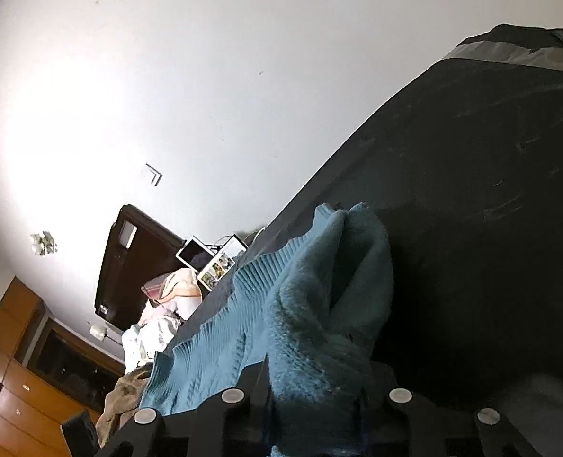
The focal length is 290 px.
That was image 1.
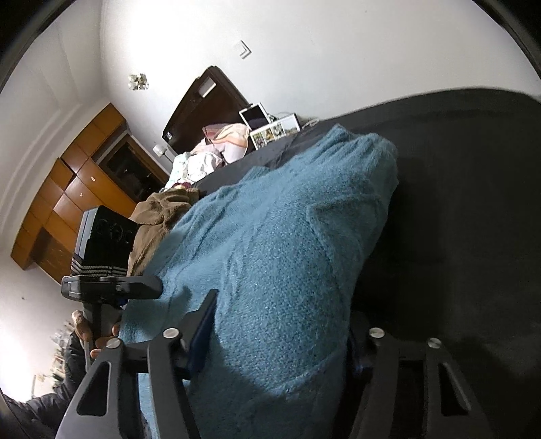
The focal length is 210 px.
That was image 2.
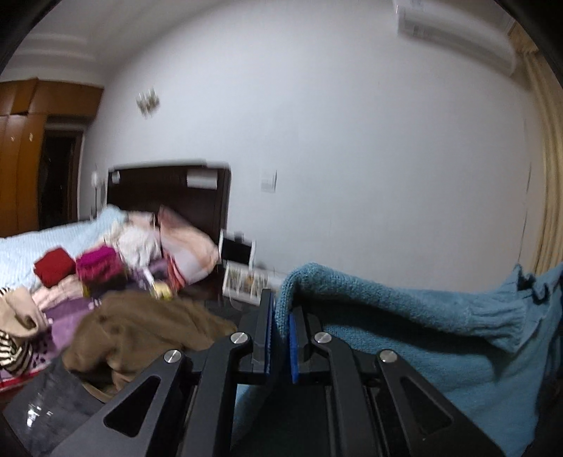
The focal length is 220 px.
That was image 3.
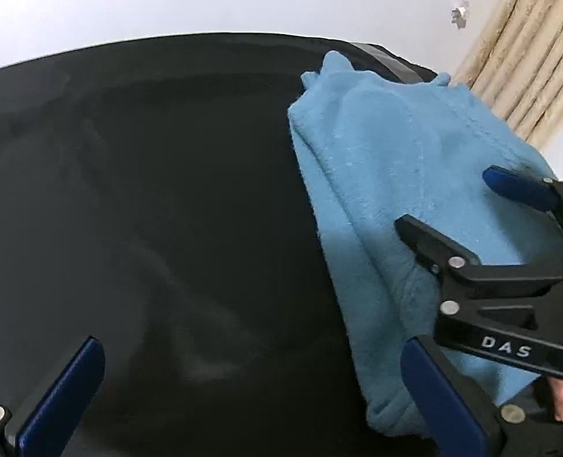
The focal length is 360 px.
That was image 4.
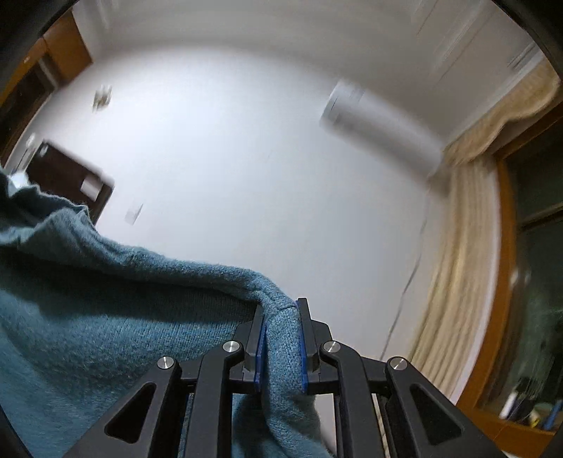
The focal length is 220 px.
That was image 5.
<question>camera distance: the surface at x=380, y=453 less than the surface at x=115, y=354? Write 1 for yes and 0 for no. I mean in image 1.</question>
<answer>1</answer>
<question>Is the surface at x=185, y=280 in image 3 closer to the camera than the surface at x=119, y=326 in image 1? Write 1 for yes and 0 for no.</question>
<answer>1</answer>
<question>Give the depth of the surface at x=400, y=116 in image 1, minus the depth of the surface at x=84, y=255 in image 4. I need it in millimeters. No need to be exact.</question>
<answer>197</answer>
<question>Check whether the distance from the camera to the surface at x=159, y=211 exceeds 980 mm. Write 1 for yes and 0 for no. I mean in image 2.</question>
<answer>0</answer>
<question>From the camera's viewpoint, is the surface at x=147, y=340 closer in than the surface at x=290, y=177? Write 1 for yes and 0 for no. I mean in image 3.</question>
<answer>1</answer>
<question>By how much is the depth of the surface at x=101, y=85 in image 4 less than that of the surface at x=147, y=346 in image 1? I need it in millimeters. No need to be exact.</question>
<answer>1256</answer>
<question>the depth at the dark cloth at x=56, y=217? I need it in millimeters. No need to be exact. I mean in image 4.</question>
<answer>157</answer>
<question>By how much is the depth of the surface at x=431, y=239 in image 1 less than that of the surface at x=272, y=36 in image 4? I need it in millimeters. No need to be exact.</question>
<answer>164</answer>
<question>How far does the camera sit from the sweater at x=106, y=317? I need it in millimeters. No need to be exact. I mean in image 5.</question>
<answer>99</answer>
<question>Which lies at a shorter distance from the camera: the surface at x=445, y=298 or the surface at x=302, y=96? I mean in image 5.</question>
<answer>surface at x=445, y=298</answer>
